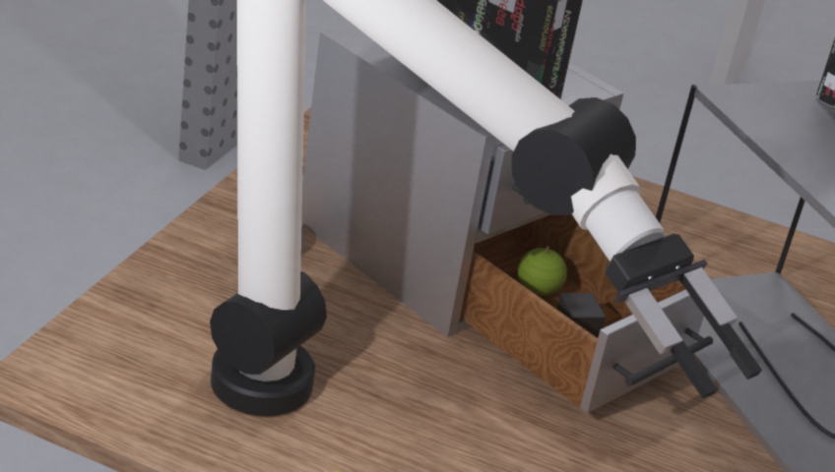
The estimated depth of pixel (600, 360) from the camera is 1.70 meters.
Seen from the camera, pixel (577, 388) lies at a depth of 1.74 meters.
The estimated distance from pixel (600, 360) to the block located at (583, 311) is 0.16 meters.
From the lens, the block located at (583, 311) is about 1.85 meters away.
